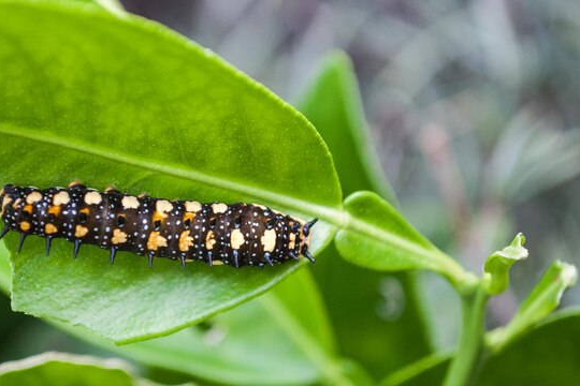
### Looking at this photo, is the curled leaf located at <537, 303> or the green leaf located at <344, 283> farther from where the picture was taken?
green leaf

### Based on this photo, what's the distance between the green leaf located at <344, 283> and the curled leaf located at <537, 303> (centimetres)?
5.5

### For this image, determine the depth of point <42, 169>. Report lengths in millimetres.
113

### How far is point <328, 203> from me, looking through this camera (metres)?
0.116

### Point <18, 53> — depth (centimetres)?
10.0

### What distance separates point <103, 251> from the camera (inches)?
4.7

